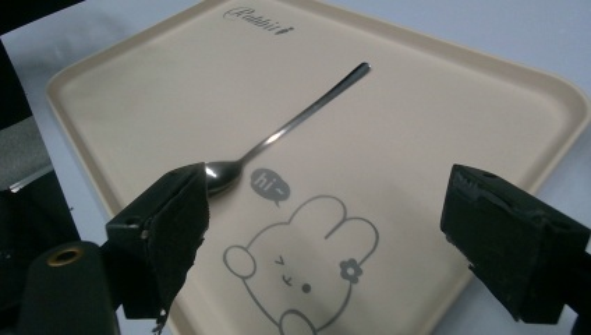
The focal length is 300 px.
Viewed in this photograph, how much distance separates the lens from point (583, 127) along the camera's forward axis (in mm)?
171

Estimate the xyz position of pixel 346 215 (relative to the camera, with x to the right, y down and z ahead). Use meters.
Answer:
(0.029, 0.027, 0.170)

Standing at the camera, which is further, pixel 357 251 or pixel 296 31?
pixel 296 31

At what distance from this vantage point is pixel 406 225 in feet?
0.528

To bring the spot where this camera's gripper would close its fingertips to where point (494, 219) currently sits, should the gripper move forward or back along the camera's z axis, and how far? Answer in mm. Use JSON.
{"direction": "back", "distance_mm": 39}

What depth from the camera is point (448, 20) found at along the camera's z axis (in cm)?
28.3

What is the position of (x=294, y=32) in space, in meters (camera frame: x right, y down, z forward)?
(0.000, -0.135, 0.305)

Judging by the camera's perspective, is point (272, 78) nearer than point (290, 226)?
No

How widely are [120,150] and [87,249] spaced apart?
198mm

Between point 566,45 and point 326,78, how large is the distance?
18.9 centimetres

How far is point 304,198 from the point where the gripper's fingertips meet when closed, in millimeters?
70

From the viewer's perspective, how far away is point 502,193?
0.239ft

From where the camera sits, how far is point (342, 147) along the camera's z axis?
20.2 centimetres

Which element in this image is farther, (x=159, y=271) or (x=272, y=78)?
(x=272, y=78)

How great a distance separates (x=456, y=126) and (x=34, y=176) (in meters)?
1.449

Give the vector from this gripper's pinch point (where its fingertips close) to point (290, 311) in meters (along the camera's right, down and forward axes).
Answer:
(-0.011, 0.062, 0.030)

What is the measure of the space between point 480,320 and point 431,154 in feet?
0.310

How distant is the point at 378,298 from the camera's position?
14.1 cm

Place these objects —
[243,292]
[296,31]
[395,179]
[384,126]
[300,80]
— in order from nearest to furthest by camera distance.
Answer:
[243,292] < [395,179] < [384,126] < [300,80] < [296,31]

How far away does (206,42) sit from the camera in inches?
12.59

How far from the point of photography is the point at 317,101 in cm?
23.4

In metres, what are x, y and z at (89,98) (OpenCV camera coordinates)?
(-0.195, -0.065, 0.286)

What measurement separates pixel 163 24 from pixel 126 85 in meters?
0.101

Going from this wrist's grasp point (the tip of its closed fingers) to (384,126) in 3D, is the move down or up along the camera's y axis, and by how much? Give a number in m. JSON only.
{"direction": "up", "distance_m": 0.035}

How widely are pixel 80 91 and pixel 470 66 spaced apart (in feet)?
1.153

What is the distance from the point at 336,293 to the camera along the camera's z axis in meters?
0.145

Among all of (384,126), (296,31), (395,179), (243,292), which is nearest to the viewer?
(243,292)
